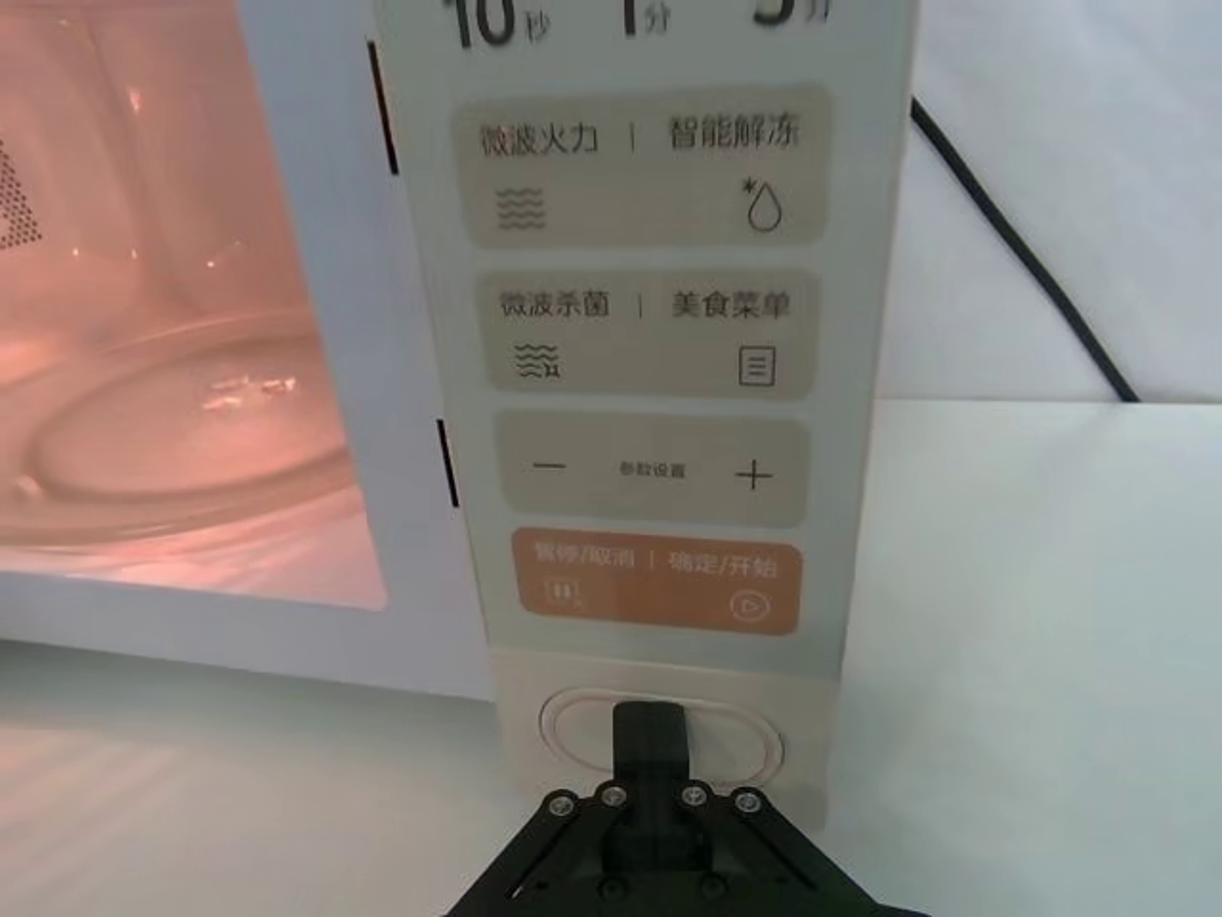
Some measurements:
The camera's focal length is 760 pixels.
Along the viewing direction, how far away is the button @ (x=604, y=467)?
around 14.3 centimeters
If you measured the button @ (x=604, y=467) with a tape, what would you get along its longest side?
around 5.8 centimeters
